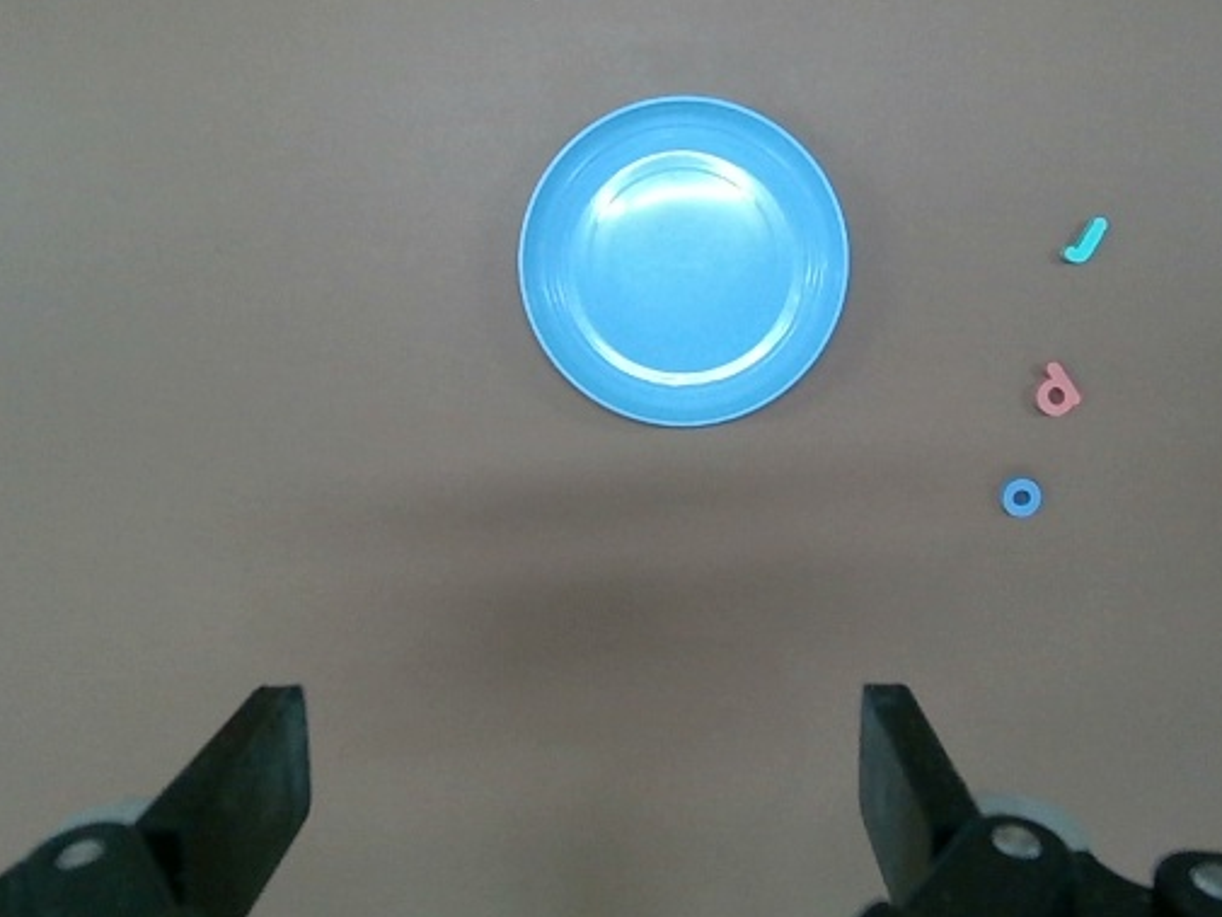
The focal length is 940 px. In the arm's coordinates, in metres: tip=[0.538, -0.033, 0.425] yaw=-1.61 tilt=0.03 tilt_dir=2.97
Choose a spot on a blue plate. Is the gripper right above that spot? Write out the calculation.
Blue plate: pixel (683, 238)
Spot straight below the gripper: (633, 368)
Offset right in the picture ≈ 0.032 m
Offset up in the picture ≈ 0.080 m
Picture right, in the arm's axes = (cos(yaw), sin(yaw)) = (cos(-1.61), sin(-1.61)) = (-0.039, -0.999)
Picture up, in the arm's axes = (-sin(yaw), cos(yaw)) = (0.999, -0.039)
Move = offset right × picture right + offset up × picture up = 0.032 × (-0.039, -0.999) + 0.080 × (0.999, -0.039) = (0.079, -0.035) m
Target = tip + move = (0.538, -0.033) + (0.079, -0.035) = (0.617, -0.068) m
Distance to move = √(0.079² + (-0.035)²) = 0.086 m
Lined up (within 0.02 m)? 0.086 ≥ 0.02, so no
